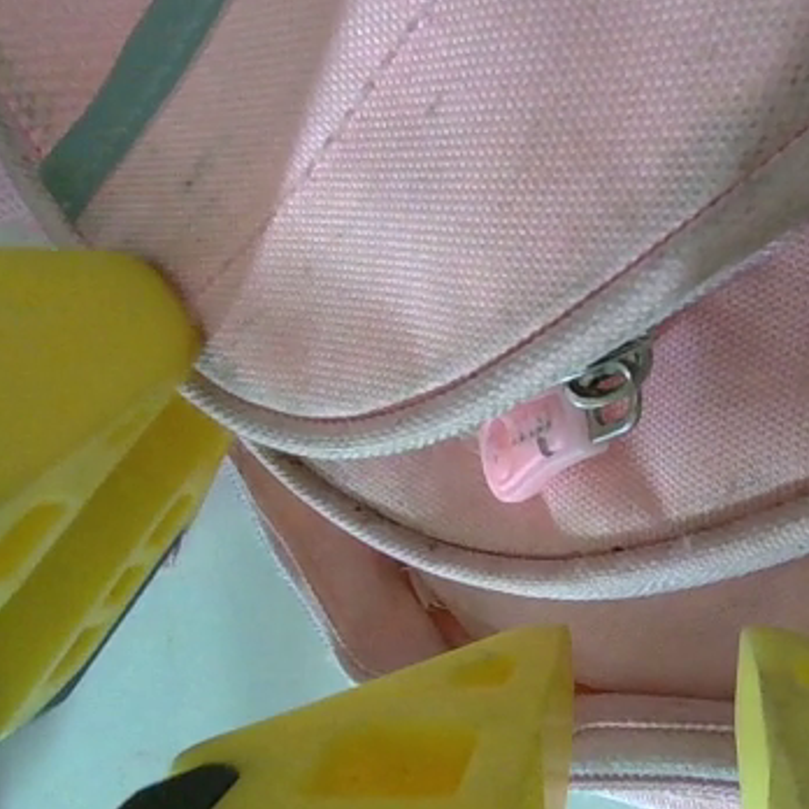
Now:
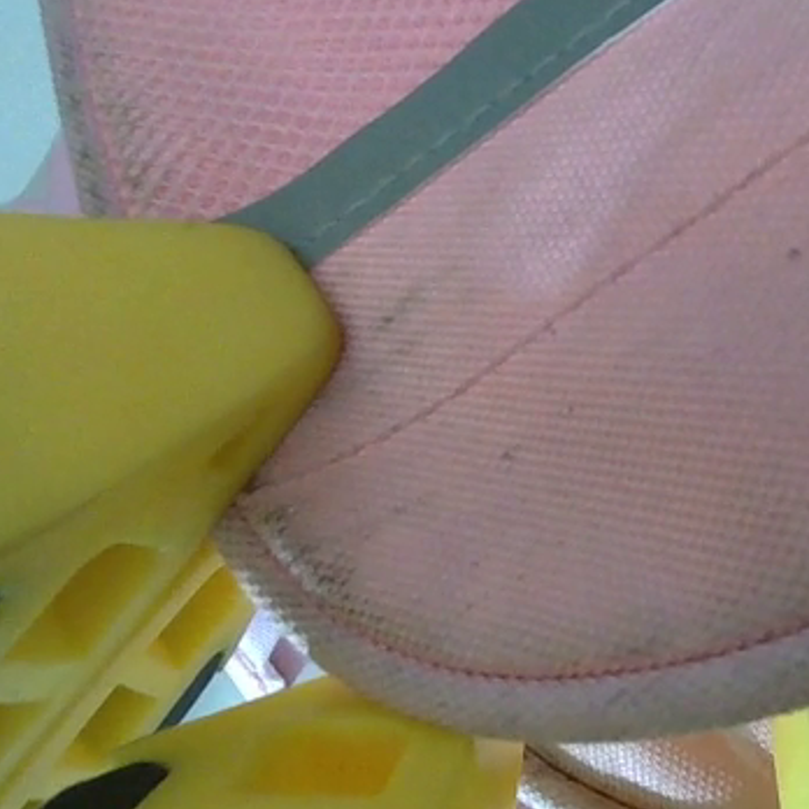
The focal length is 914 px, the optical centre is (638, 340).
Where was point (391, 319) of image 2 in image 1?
moved
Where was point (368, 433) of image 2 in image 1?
moved
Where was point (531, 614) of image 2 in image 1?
moved
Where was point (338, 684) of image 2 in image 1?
on the gripper
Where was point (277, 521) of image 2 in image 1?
moved
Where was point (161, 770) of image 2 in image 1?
on the gripper
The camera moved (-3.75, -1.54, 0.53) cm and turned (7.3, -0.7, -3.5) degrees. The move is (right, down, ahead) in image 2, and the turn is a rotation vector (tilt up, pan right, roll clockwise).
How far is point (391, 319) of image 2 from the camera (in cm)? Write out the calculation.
In image 1: it moved, so can't triangulate
Depth by eye ≈ 8.2 cm
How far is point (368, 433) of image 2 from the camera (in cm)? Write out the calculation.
In image 1: it moved, so can't triangulate
Depth by eye ≈ 8.1 cm
